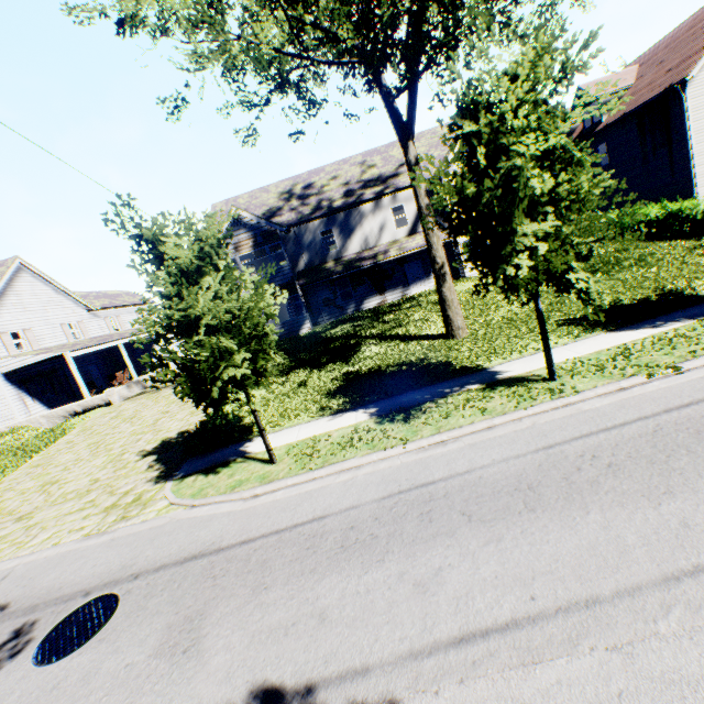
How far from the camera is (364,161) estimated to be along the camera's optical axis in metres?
26.5

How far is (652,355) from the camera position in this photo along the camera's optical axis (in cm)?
798

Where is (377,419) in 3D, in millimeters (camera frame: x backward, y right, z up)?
(-9359, 687, -1799)

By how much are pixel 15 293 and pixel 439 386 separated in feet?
101

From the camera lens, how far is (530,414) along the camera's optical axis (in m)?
7.35

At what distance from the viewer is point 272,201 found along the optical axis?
85.7 ft

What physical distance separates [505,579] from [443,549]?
865 mm

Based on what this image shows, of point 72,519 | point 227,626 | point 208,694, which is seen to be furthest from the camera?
point 72,519

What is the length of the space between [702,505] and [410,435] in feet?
15.5

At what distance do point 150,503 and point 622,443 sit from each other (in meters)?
10.3

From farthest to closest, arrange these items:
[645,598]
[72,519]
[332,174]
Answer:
[332,174] > [72,519] > [645,598]

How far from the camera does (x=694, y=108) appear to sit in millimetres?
19234

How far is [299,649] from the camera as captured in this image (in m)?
4.02

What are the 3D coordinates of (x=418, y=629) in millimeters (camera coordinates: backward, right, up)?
(-3822, 723, -3016)

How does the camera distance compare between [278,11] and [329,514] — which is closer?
[329,514]

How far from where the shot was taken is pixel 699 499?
4270 mm

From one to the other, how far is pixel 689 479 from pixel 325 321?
21.6 meters

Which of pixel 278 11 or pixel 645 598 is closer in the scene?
pixel 645 598

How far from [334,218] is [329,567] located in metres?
22.2

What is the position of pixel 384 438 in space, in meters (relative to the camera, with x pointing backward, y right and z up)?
(-8.20, 0.76, -2.01)

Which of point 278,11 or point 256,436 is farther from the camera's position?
point 278,11

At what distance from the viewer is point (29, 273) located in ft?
87.4

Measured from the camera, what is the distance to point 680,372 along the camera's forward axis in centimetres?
688
